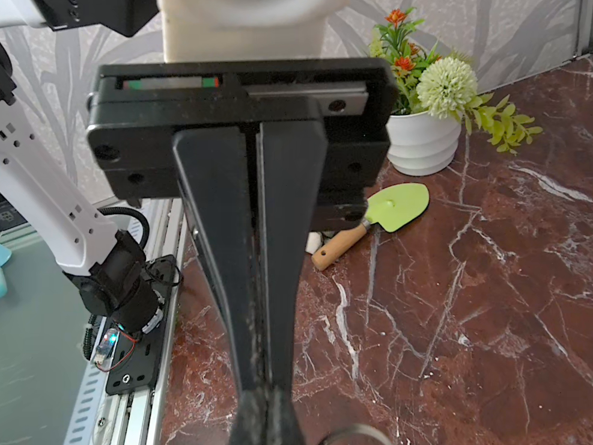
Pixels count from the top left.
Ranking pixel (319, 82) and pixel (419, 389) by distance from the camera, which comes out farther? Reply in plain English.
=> Of pixel (319, 82) and pixel (419, 389), the one farther from the camera is pixel (419, 389).
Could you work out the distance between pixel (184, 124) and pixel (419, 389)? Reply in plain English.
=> Pixel (184, 124) and pixel (419, 389) sit about 389 millimetres from each other.
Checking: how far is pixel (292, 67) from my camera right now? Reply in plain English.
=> Relative to the camera, pixel (292, 67) sits at a depth of 131 millimetres.
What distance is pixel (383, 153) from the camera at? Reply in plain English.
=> The camera's distance to pixel (383, 153) comes out to 152 millimetres.
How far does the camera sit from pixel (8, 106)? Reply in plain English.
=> The distance between the lens and pixel (8, 106) is 357 millimetres.
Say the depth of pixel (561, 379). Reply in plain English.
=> In camera coordinates, pixel (561, 379) has a depth of 400 millimetres.
